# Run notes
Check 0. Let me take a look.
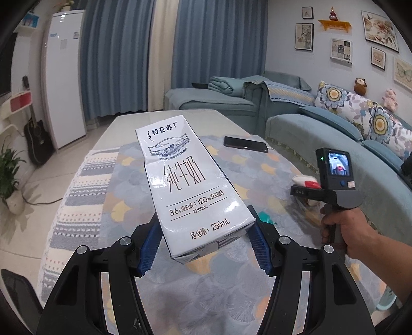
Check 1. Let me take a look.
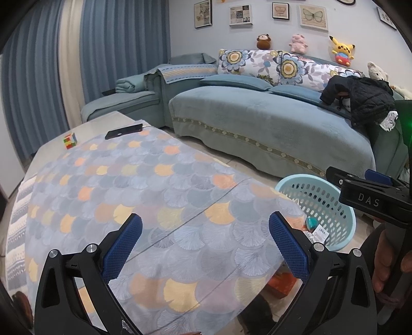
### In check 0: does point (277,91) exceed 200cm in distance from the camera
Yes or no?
No

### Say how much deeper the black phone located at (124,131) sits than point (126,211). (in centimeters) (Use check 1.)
30.9

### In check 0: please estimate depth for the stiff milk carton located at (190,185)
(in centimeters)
11.0

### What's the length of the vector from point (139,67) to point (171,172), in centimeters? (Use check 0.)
213.9

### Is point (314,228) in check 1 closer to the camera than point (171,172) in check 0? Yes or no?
No

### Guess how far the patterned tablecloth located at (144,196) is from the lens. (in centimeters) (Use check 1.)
29.6

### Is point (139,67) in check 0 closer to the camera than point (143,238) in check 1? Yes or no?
No

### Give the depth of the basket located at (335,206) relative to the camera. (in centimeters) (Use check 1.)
37.2

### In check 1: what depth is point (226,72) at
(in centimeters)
134.4

